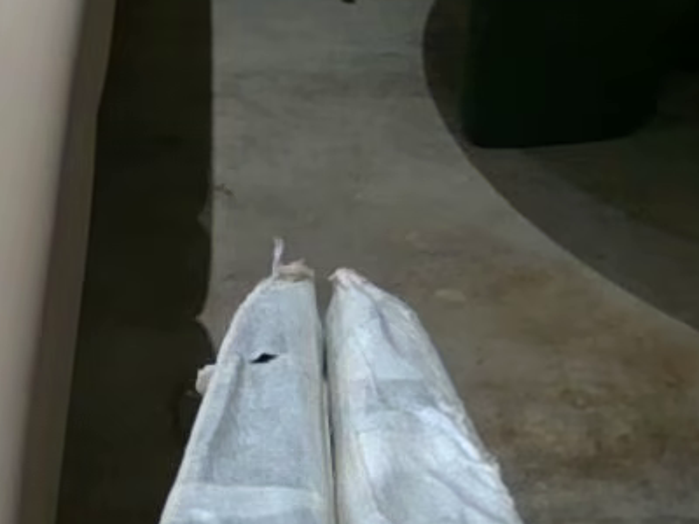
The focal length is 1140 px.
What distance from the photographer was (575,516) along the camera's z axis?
974 millimetres

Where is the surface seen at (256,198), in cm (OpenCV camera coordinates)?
(-10.6, -6.8, 124.8)

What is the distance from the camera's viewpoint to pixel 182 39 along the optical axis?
58.45 inches

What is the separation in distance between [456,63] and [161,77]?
389 mm

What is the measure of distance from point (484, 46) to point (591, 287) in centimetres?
28.9

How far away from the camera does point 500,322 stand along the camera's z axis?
3.767 feet

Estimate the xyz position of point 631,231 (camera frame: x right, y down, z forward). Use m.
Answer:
(0.303, -0.030, 1.295)

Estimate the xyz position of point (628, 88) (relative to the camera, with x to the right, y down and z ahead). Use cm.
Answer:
(31.1, -19.4, 136.3)

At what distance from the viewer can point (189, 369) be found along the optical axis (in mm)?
1030

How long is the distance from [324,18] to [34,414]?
3.932 ft

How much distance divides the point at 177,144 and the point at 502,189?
0.373 meters

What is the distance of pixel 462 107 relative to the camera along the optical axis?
53.57 inches

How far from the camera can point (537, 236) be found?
4.139 ft

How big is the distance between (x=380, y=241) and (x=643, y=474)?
0.367 metres

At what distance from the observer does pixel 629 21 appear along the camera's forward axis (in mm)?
1284

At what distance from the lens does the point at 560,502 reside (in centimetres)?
98.1

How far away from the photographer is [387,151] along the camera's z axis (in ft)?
4.433
